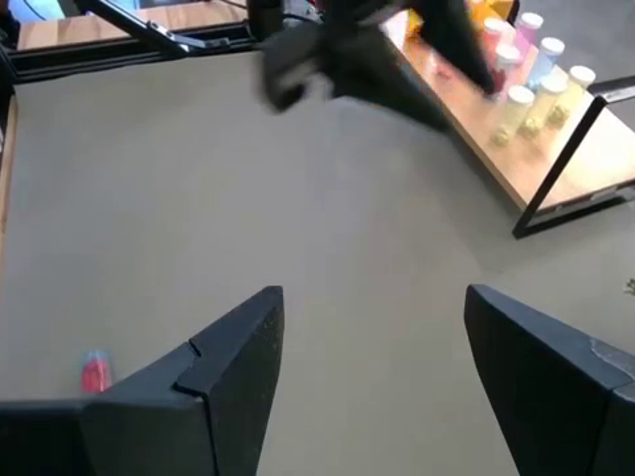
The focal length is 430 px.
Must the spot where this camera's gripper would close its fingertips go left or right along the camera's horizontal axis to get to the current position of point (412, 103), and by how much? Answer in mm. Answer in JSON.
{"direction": "right", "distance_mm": 37}

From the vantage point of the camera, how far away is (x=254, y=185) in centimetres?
48.9

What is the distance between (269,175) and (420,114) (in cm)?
27.4

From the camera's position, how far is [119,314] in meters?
0.397

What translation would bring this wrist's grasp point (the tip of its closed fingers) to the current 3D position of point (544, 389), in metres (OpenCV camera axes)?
(0.021, 0.007, -0.038)

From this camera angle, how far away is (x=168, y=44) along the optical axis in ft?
1.971

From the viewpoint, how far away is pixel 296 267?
16.78 inches

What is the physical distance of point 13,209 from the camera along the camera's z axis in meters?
0.466

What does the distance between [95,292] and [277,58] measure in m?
0.301

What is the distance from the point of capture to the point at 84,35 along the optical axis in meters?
0.665

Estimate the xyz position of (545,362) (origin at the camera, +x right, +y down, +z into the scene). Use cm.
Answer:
(3.8, 2.1, 7.0)

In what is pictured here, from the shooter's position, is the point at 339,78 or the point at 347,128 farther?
the point at 347,128

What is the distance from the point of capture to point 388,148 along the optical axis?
0.529 metres

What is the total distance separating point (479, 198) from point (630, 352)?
210mm

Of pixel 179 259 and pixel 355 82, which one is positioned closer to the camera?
pixel 355 82

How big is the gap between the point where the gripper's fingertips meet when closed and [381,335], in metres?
0.288

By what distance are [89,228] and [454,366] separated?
1.248 feet

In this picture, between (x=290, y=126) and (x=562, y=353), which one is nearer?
(x=562, y=353)

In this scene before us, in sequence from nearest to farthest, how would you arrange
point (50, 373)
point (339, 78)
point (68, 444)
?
point (68, 444) < point (339, 78) < point (50, 373)

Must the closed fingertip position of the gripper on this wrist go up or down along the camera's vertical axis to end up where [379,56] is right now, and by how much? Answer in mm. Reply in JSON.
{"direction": "up", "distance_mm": 118}

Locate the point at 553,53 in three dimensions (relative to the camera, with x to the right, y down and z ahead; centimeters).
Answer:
(27.5, -21.5, 48.2)

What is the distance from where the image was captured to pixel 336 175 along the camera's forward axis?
500 mm

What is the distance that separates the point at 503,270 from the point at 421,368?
140mm

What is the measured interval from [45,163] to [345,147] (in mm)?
344

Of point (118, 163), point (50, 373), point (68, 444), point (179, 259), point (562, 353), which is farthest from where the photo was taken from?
point (118, 163)

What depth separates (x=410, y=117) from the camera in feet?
0.833

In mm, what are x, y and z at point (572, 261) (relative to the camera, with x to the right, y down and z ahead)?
(266, 24, 433)
